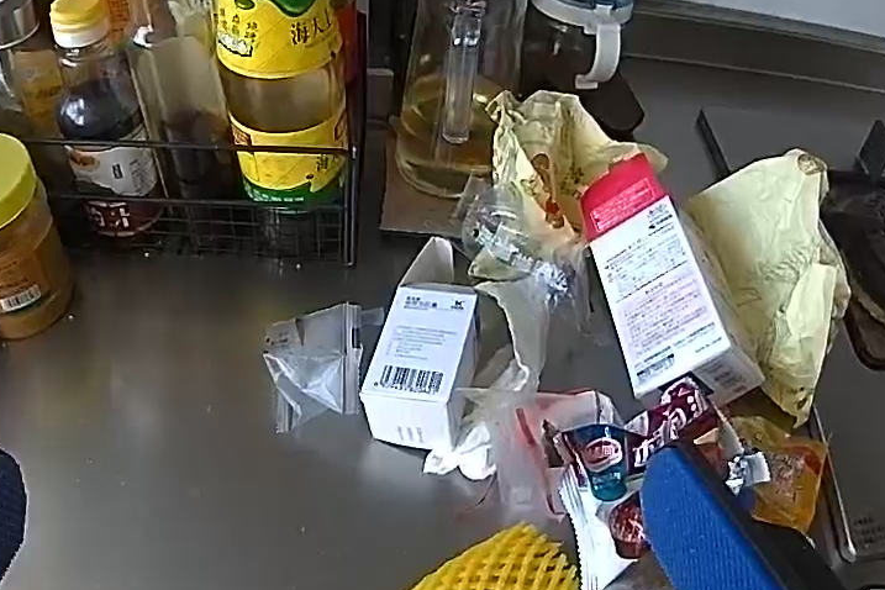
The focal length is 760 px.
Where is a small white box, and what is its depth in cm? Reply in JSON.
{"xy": [420, 354], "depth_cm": 37.0}
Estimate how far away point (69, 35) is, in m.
0.373
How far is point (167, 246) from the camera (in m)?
0.479
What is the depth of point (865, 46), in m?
0.607
